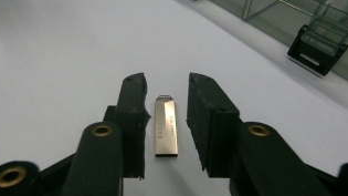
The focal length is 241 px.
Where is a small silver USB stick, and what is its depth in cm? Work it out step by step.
Location: (166, 125)
Endpoints: (155, 126), (175, 126)
Apparent size = 175 - 155 = 20 px
Physical size ≈ 1.1 cm
Depth = focal length * physical size / apparent size = 241 * 1.1 / 20 = 13.3 cm
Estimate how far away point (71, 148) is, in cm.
13.6
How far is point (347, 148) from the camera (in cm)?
12.6
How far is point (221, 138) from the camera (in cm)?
7.0
